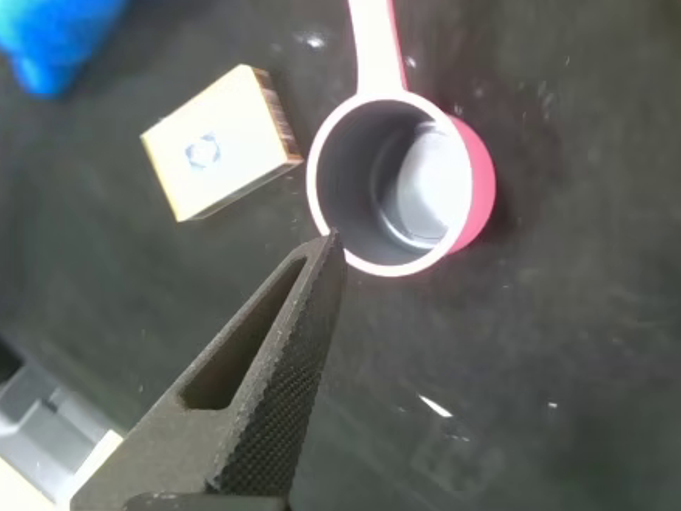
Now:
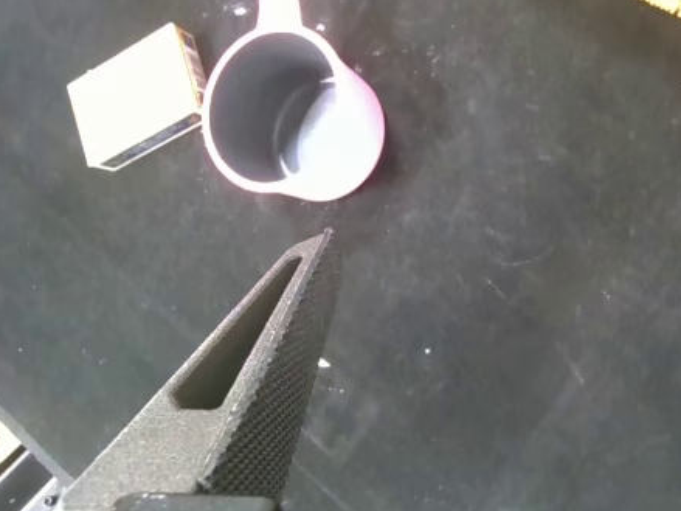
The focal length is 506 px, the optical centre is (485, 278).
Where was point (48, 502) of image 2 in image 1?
out of view
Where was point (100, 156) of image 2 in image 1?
[189, 211]
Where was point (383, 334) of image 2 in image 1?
[506, 389]
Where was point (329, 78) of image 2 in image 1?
[429, 123]
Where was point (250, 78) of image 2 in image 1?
[350, 140]
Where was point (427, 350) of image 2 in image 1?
[552, 404]
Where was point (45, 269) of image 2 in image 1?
[151, 316]
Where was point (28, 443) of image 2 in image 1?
hidden
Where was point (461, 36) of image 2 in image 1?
[577, 73]
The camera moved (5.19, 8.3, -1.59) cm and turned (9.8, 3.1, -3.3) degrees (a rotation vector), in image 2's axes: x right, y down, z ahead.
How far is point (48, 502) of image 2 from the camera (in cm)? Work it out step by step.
In image 1: out of view, so can't triangulate
Estimated depth ≈ 40.9 cm
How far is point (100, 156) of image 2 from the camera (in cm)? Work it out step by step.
In image 1: (189, 211)
Lens distortion: small
Without the rotation = (189, 211) rotated by (-9.8, -3.1, 3.3) degrees = (157, 279)
Parallax in y = 279 - 156 = 123 px
Pixels from centre = 279 - 278 = 1 px
Depth = (focal length × move down - pixels from centre × move ahead) / parallax = (506 × 8.3 - 1 × (-1.59)) / 123 = (4199.8 - (-1.59)) / 123 = 4201.39 / 123 = 34.2 cm
